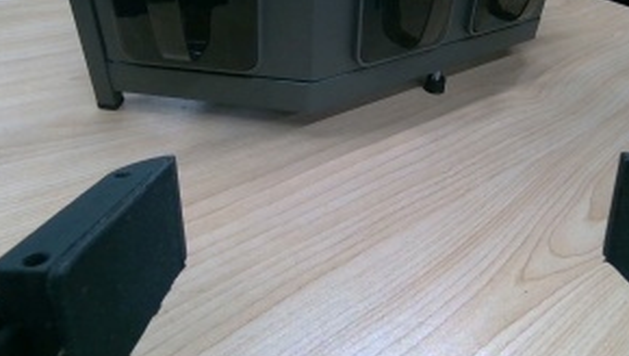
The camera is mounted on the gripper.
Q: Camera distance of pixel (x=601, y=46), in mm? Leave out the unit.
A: 502
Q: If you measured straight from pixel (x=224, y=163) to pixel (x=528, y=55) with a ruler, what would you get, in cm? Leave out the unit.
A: 34.6
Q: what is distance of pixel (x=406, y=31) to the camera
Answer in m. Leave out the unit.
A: 0.318
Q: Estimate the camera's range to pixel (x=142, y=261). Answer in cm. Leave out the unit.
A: 8.5
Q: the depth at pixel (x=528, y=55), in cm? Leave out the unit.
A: 46.9
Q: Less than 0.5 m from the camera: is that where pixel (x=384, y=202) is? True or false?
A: True
